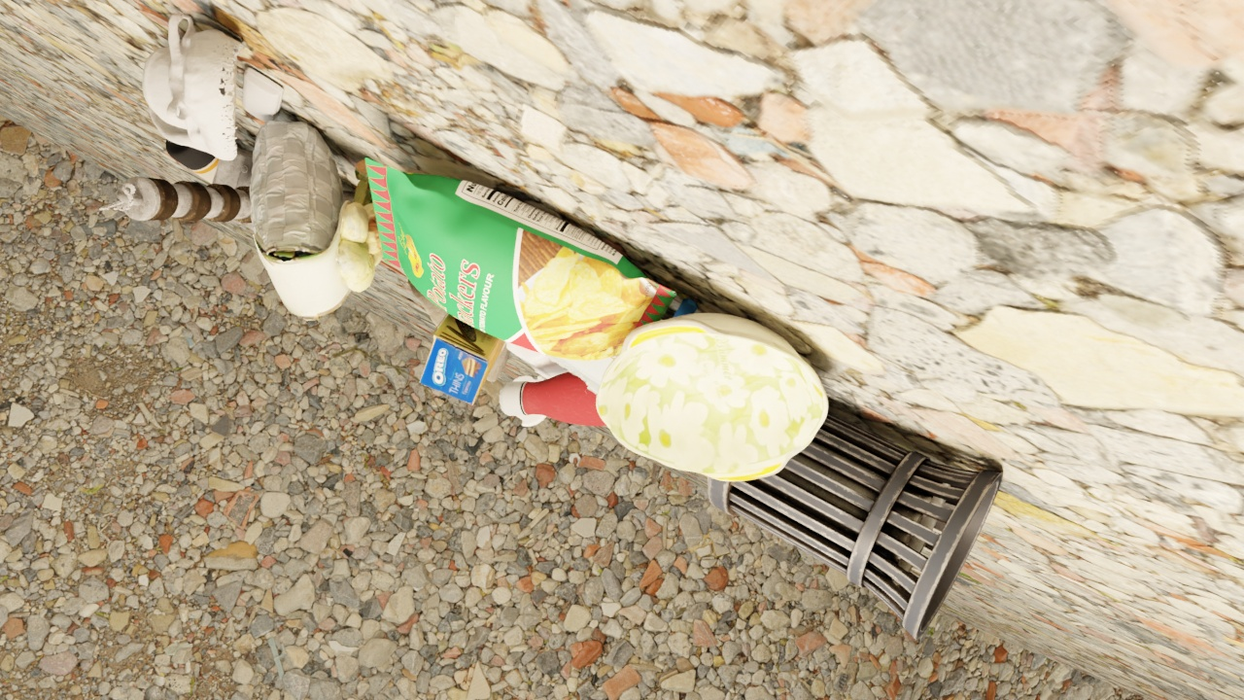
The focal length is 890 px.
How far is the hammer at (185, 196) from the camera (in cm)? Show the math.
Edges: (100, 209), (252, 209)
True span across the view ≈ 15.6 cm
Span in pixels = 252 − 100 = 152 px
Distance = focal length × true span ÷ span in pixels = 890 × 15.6 ÷ 152 = 91.3 cm
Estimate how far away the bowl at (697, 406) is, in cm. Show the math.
Edges: (595, 396), (827, 396)
True span across the view ≈ 19.6 cm
Span in pixels = 827 − 595 = 232 px
Distance = focal length × true span ÷ span in pixels = 890 × 19.6 ÷ 232 = 75.2 cm
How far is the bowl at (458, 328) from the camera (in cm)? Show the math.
Edges: (410, 286), (502, 349)
True span across the view ≈ 15.0 cm
Span in pixels = √((502 − 410)² + (349 − 286)²) = 112 px
Distance = focal length × true span ÷ span in pixels = 890 × 15.0 ÷ 112 = 119.2 cm
